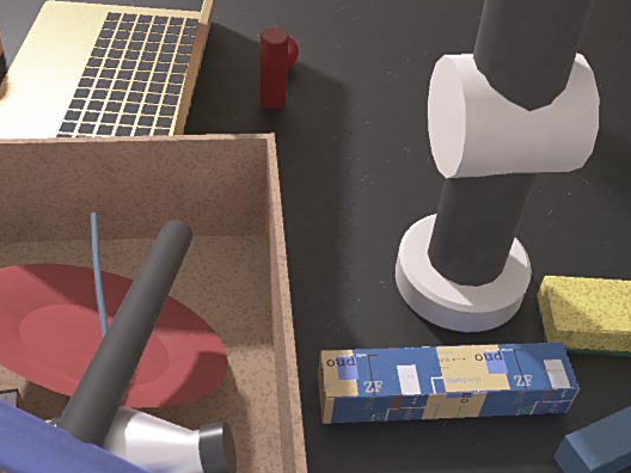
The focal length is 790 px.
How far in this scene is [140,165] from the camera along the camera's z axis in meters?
0.654

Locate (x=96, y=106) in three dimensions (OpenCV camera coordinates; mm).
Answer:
(-231, -136, 827)

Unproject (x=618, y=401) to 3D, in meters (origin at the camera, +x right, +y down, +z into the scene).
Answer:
(0.242, 0.132, 0.637)

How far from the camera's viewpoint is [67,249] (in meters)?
0.706

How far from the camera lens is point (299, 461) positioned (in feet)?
1.499

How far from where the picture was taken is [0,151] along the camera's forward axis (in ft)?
2.061

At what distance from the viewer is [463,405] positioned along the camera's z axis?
0.605 metres

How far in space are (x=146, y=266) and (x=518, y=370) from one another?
0.953ft

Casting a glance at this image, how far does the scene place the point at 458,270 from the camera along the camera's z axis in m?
0.653

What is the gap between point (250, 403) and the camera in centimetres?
61.3

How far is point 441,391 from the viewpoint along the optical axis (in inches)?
23.30

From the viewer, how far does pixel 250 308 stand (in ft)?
2.211

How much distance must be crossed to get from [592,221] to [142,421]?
51.6 centimetres

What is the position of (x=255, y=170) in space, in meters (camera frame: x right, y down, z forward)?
(-0.051, -0.057, 0.671)
